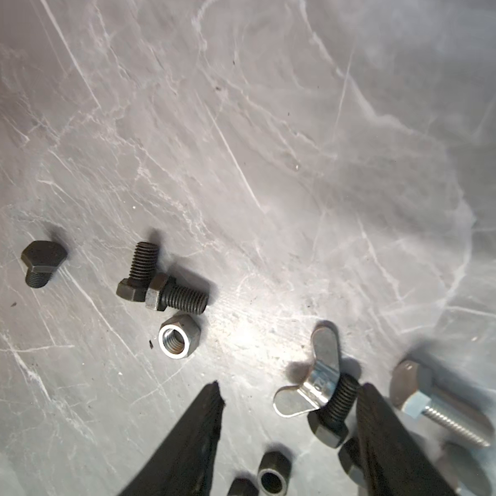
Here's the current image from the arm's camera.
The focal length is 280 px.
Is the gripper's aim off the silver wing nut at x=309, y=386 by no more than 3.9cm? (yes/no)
No.
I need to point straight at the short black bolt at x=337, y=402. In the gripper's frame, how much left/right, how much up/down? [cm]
In the tool frame, pointing the fingers straight at the short black bolt at x=337, y=402 calls for a shift of 2.9cm to the right and 6.3cm down.
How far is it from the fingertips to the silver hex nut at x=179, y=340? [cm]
The silver hex nut at x=179, y=340 lies roughly 11.7cm from the fingertips.
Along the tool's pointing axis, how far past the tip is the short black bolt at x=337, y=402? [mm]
Along where the gripper points, the separation between its tips and the short black bolt at x=337, y=402 is 42mm.
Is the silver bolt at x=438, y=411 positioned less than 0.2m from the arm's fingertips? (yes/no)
Yes.
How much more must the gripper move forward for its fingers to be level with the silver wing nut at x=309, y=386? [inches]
The forward offset of the silver wing nut at x=309, y=386 from the gripper's fingertips along the gripper's axis is 1.8in.
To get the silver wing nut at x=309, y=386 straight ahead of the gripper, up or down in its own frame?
For pointing at the silver wing nut at x=309, y=386, the required vertical shift in the gripper's own frame is down.
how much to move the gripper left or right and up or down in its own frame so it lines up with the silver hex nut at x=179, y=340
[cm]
Aligning the claw with the silver hex nut at x=179, y=340 in the end effector's frame takes 7.1cm to the left and 5.2cm down.
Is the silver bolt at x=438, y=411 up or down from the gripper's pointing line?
In the end effector's frame, the vertical direction toward the silver bolt at x=438, y=411 is down.
